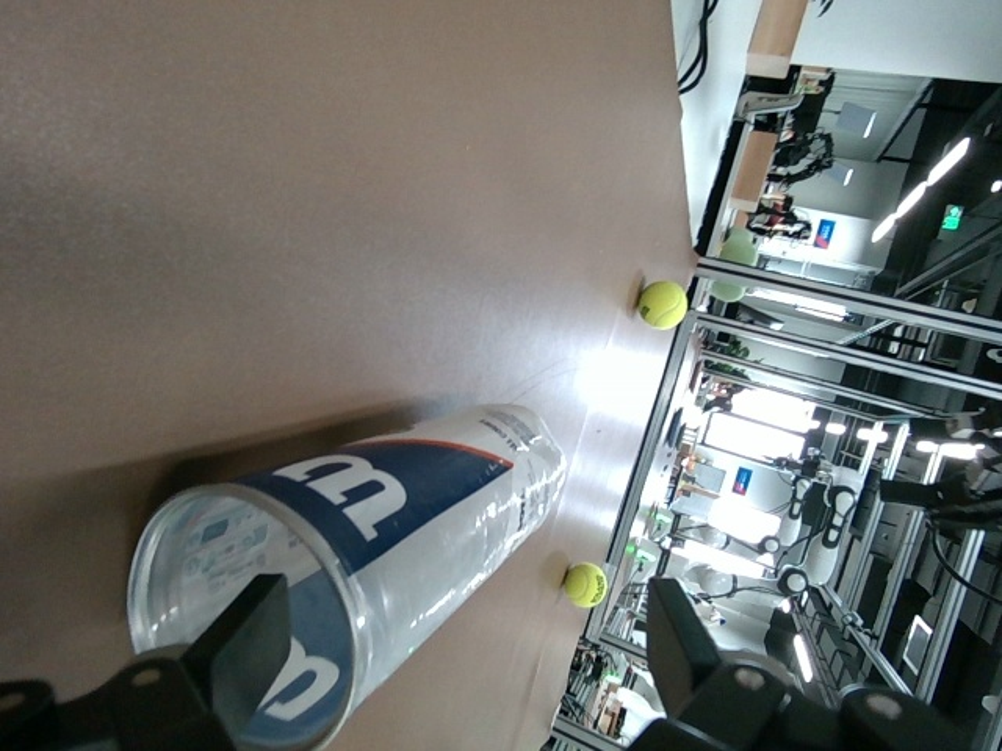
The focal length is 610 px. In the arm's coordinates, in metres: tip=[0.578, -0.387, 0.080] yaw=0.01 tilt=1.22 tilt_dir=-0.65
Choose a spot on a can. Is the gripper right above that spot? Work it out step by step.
Can: at (384, 531)
Where the gripper would land: (390, 578)
Gap right in the image ≈ 0.010 m
Gap up in the image ≈ 0.006 m
Image right, in the arm's axes = (cos(yaw), sin(yaw)) = (cos(0.01), sin(0.01)) = (1.000, 0.010)
Image up, in the arm's axes = (-sin(yaw), cos(yaw)) = (-0.010, 1.000)
Move = gap right × image right + gap up × image up = 0.010 × (1.000, 0.010) + 0.006 × (-0.010, 1.000) = (0.010, 0.006) m
Goal = tip + move = (0.578, -0.387) + (0.010, 0.006) = (0.588, -0.381) m
Length of the move = √(0.010² + 0.006²) = 0.012 m
Lined up (within 0.02 m)? 0.012 < 0.02, so yes
